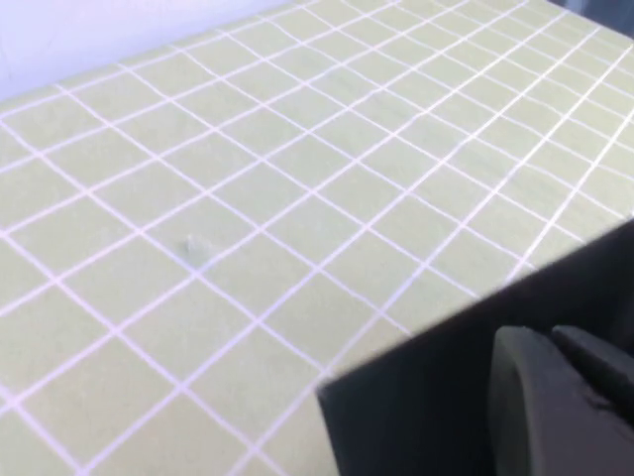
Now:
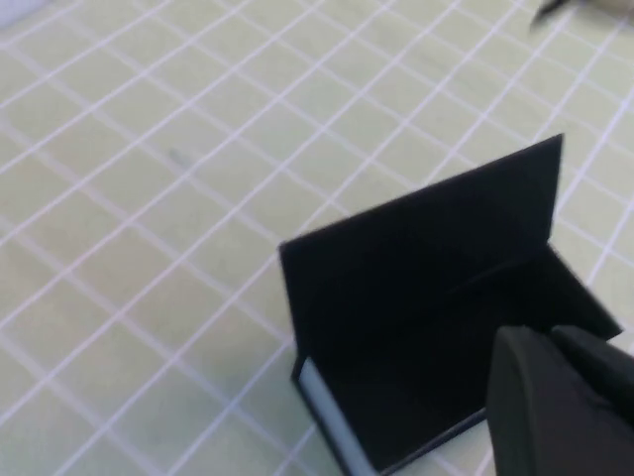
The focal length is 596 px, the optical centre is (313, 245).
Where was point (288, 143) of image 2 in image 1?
[327, 242]
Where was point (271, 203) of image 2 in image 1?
[308, 313]
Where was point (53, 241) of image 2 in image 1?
[10, 351]
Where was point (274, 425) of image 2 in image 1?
out of view
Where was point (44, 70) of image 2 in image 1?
[34, 148]
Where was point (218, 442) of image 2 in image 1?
out of view
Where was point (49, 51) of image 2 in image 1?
[44, 128]
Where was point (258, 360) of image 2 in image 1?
out of view
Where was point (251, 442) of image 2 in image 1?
out of view
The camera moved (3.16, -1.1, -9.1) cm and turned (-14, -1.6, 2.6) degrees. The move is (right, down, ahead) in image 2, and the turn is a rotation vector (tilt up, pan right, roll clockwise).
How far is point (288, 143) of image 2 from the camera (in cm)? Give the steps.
Match in image 1: (327, 242)
Lens distortion: small
Corrected for the turn = (327, 242) rotated by (14, 1.6, -2.6) degrees = (341, 92)
Parallax in x = 341 − 288 = 53 px
Pixels from centre = 341 − 313 = 28 px
Depth = (focal length × move right − pixels from centre × move ahead) ÷ parallax = (596 × 3.16 − 28 × (-9.1)) ÷ 53 = (1883.36 − (-254.8)) ÷ 53 = 2138.16 ÷ 53 = 40.3 cm
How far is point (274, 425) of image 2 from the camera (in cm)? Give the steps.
Match in image 1: out of view, so can't triangulate
Estimated depth ≈ 31.1 cm
